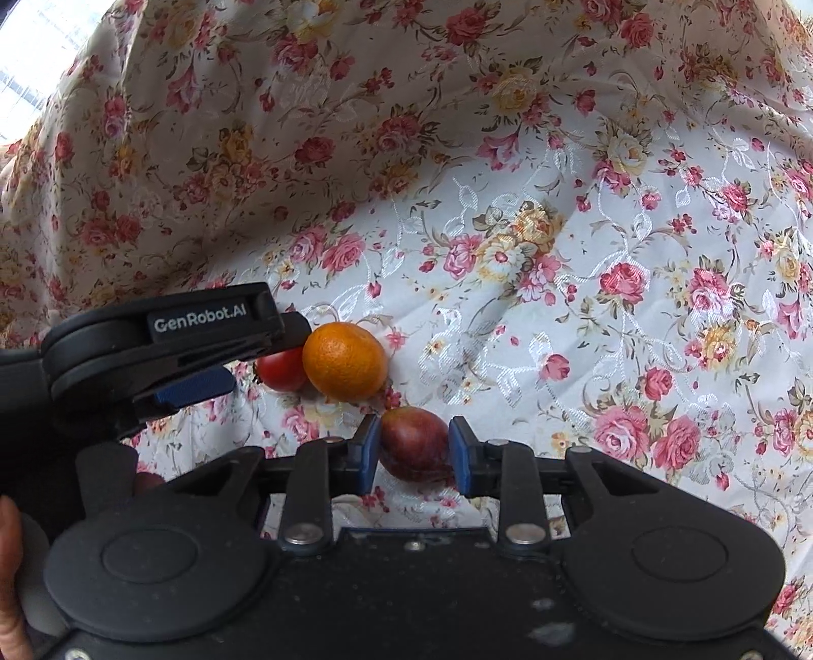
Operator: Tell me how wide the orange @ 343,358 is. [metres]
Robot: 0.044
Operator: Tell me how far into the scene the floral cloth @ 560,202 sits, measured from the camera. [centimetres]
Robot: 19.8
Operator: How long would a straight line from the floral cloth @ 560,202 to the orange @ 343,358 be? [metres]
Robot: 0.147
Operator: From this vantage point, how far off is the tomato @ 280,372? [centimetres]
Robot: 19.7
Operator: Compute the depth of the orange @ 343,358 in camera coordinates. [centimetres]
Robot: 17.8
